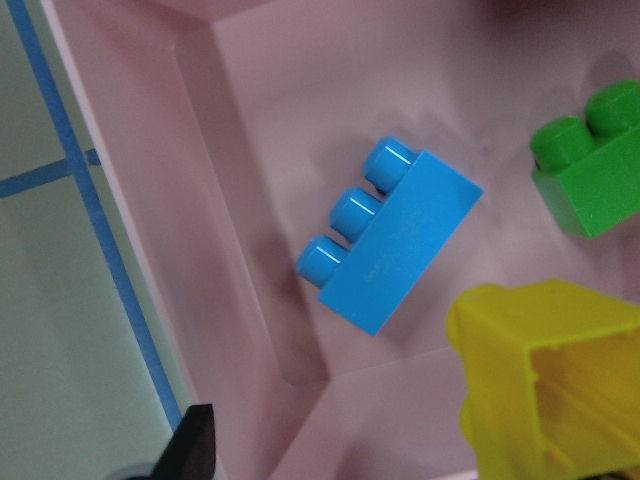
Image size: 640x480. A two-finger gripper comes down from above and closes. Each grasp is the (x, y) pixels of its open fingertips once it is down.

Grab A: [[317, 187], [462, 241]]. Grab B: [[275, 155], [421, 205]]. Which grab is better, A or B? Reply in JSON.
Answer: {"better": "A", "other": "finger_hits_object"}

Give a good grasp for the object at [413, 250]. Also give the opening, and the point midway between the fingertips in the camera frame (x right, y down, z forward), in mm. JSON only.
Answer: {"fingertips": [[320, 188], [436, 267]], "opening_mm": 80, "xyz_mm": [32, -8, 264]}

